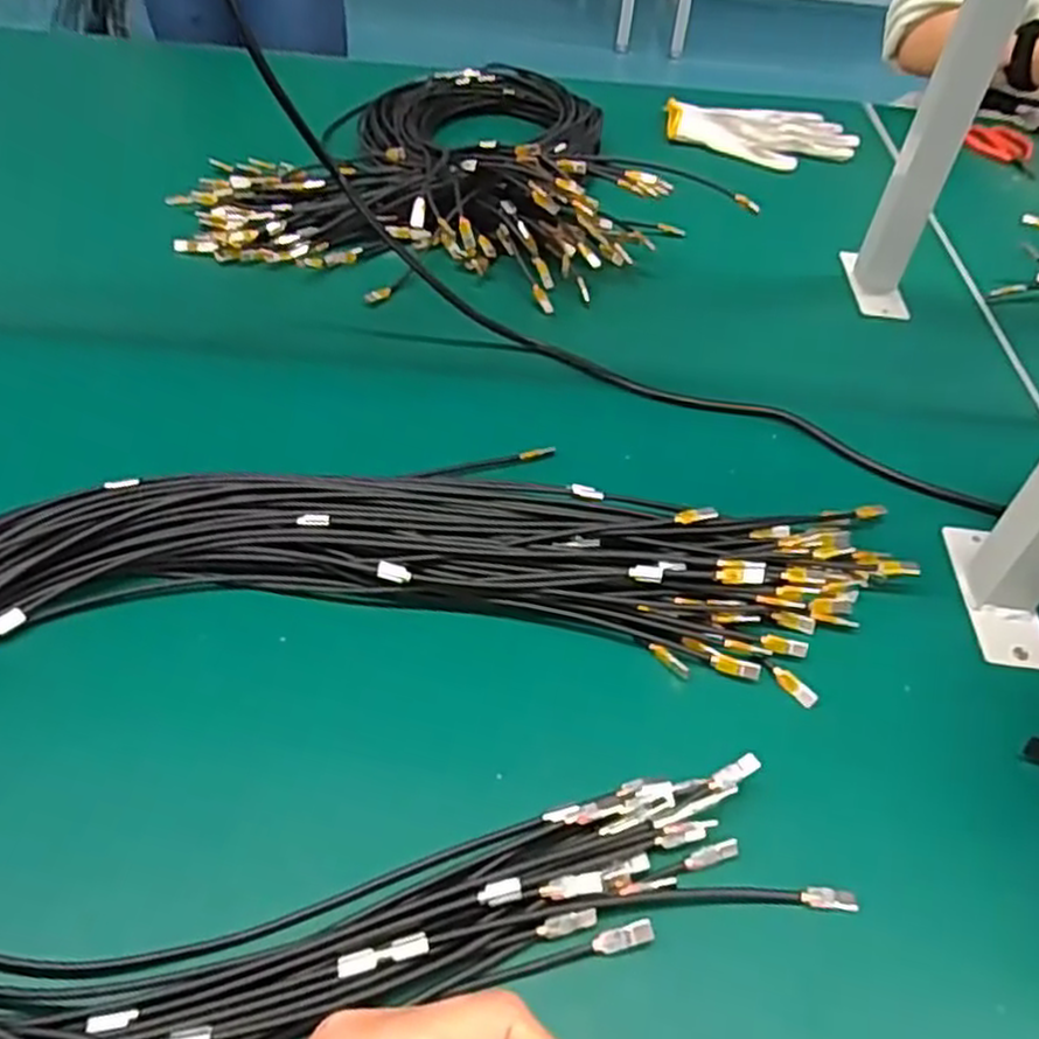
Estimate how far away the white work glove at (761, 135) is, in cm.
91.4
